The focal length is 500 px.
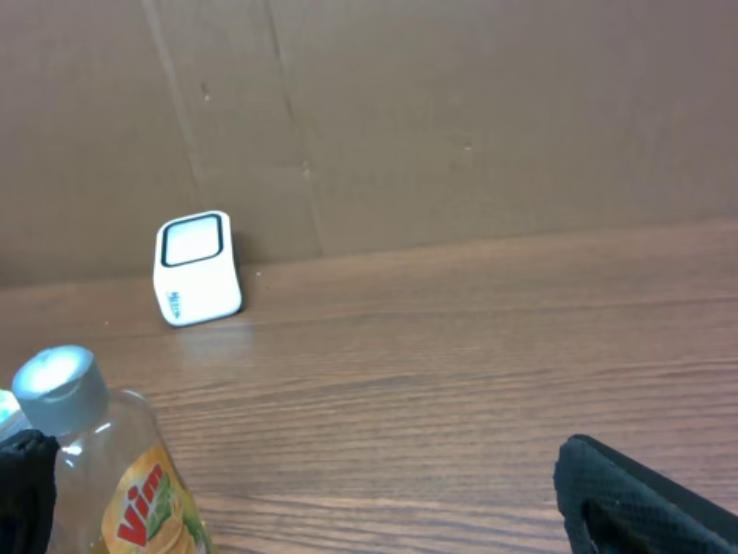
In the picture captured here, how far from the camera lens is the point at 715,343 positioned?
394mm

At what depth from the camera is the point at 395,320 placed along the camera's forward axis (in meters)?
0.486

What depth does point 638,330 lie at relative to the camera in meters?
0.420

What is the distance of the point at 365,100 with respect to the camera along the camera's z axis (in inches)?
22.08

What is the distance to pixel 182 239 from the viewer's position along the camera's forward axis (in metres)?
0.562

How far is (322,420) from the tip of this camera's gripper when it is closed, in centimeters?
29.0

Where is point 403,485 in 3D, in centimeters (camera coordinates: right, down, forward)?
(2.1, 12.9, 31.2)

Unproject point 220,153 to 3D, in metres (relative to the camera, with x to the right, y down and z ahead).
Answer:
(-0.187, -0.155, 0.610)

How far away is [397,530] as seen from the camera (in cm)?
28.5

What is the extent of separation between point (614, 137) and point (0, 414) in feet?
1.938

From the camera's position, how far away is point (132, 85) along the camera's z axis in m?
0.582

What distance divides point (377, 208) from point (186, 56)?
0.287 m

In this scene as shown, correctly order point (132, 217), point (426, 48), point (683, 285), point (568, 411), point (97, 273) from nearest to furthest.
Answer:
point (568, 411) → point (683, 285) → point (426, 48) → point (132, 217) → point (97, 273)

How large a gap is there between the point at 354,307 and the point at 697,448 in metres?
0.304

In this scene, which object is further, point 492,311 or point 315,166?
point 315,166

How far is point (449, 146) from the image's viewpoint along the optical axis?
0.575 m

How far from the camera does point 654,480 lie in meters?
0.077

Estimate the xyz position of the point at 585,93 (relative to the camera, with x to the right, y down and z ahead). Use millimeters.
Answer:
(220, -189, 534)

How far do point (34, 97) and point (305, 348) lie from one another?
0.501 meters

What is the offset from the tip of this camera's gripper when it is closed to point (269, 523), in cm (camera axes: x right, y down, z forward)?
(-5.1, 11.5, 20.3)

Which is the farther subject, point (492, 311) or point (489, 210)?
point (489, 210)

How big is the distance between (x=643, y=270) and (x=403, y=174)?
0.266 metres

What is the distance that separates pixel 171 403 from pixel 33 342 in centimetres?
27.6

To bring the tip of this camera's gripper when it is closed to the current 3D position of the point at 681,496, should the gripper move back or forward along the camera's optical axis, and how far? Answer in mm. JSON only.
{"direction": "back", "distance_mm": 21}

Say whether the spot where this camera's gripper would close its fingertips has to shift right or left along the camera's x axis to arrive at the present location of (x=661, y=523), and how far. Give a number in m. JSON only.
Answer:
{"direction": "right", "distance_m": 0.050}

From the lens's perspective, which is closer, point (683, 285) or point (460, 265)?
point (683, 285)

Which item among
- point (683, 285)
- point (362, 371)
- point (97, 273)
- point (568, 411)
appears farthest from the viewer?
point (97, 273)
